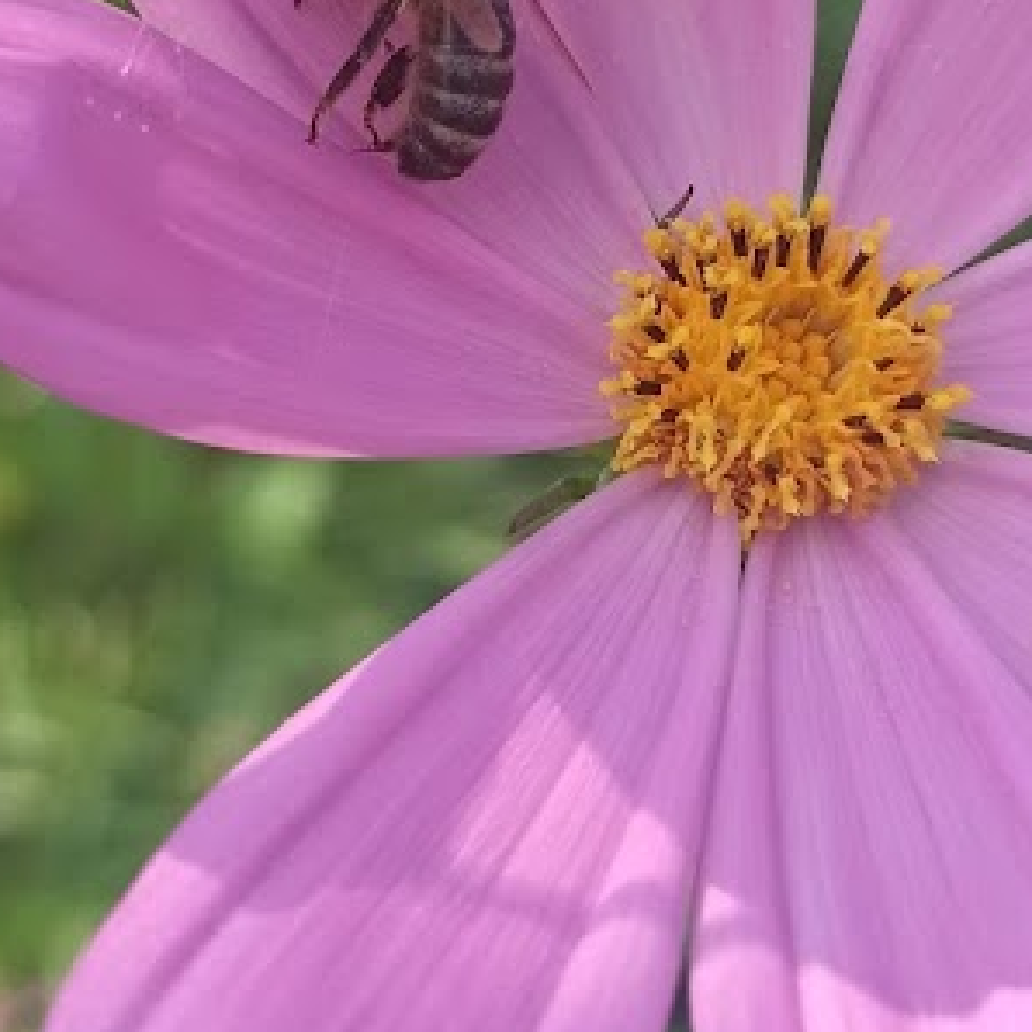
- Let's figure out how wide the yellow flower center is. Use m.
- 0.014m
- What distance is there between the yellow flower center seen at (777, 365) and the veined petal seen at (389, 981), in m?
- 0.038m
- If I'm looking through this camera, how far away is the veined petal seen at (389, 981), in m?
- 0.146m
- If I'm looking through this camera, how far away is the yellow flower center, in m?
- 0.173m
